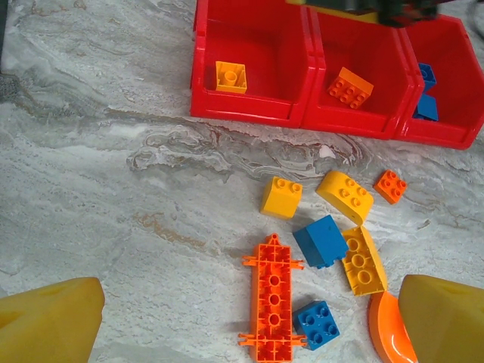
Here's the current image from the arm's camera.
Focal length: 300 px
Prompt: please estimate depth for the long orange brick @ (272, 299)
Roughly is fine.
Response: Around 10 inches.

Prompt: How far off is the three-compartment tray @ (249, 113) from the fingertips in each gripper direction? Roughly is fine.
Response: 0 inches to the right, 0 inches up, 10 inches forward.

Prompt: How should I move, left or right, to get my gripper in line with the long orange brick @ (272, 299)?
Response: Right.

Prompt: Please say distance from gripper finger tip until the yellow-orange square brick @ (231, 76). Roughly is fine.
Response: Around 10 inches.

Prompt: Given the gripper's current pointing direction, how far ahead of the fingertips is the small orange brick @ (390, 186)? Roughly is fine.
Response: Around 10 inches.

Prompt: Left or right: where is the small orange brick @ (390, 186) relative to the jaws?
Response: Right.

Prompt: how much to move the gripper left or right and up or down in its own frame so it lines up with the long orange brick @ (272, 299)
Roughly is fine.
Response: 1 inch to the right, 5 inches down.

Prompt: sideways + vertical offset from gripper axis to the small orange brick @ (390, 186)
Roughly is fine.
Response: 7 inches to the right, 3 inches down.

